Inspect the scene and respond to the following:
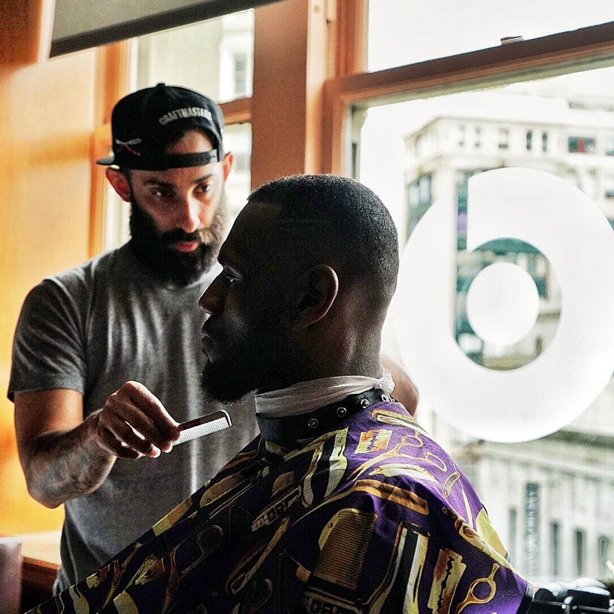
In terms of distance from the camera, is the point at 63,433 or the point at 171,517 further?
the point at 63,433

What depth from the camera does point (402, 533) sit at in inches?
36.3

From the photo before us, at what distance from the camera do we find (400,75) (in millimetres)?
2191

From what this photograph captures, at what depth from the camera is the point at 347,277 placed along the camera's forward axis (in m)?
1.21

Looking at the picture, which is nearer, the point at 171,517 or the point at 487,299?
the point at 171,517

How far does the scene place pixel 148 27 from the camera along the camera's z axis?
2.61m

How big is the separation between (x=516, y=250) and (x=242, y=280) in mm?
869

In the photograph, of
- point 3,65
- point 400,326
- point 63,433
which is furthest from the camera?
point 3,65

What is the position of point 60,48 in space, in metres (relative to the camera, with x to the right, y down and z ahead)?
(-0.88, -0.92, 2.97)

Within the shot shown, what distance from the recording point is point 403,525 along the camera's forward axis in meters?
0.92

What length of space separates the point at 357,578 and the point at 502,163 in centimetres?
132

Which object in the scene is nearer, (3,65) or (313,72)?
(313,72)

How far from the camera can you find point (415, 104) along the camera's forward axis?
221 centimetres

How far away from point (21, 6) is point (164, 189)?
5.23ft

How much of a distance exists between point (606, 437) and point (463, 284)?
0.47m

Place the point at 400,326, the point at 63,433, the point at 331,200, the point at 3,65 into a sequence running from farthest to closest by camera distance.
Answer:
1. the point at 3,65
2. the point at 400,326
3. the point at 63,433
4. the point at 331,200

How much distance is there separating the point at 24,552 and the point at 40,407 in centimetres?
126

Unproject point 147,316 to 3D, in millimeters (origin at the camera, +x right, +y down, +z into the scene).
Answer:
(-382, 23, 1987)

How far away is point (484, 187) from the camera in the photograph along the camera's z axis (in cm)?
196

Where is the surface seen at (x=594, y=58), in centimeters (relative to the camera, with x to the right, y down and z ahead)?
(64, -56, 186)

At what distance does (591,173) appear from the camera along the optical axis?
1880mm

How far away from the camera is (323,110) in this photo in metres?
2.36

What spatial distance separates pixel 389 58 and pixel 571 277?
89 cm
